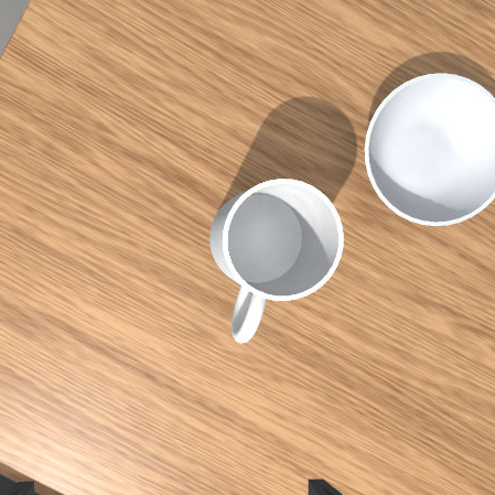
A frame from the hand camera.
<question>How far does the mug sit to either side of the jaws?
a) right 80 mm
b) left 80 mm</question>
<answer>a</answer>
<question>How much should the claw move across and up or down to aim at the bowl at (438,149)?
a) left 205 mm and up 128 mm
b) right 205 mm and up 128 mm
c) left 205 mm and down 128 mm
d) right 205 mm and down 128 mm</question>
<answer>b</answer>
<question>After a 400 mm push forward along its pointing axis, is the end effector still shy of the mug?
a) No
b) Yes</question>
<answer>a</answer>
<question>how far do I still have to push forward to be even with the bowl
a) 268 mm
b) 387 mm
c) 559 mm</question>
<answer>a</answer>
<question>Does the TCP fall short of the spot at (130,309) after 200 mm along its heading?
a) No
b) Yes</question>
<answer>b</answer>
<question>How far must you still advance to be level with the spot at (346,131)?
a) 149 mm
b) 492 mm
c) 270 mm</question>
<answer>c</answer>
